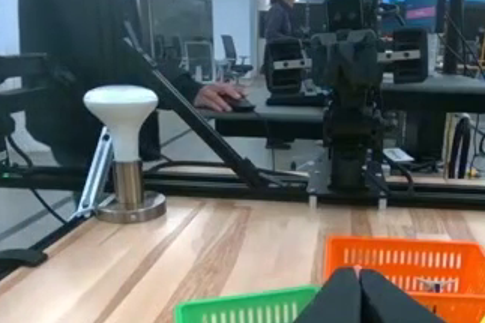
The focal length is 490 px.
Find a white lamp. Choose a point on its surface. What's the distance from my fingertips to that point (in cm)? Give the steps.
Where the fingertips would meet: pixel (359, 288), depth ≈ 10.9 cm
White lamp: pixel (122, 104), depth ≈ 61.8 cm
Forward = object depth − fingertip depth = 61.8 − 10.9 = 50.9 cm
Right of the fingertips ≈ -25.2 cm
Down from the fingertips ≈ -14.7 cm
Total distance = √(forward² + right² + down²) = √(50.9² + (-25.2)² + (-14.7)²) = 58.7 cm
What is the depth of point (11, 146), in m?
0.82
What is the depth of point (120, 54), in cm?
70.5
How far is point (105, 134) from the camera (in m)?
0.70
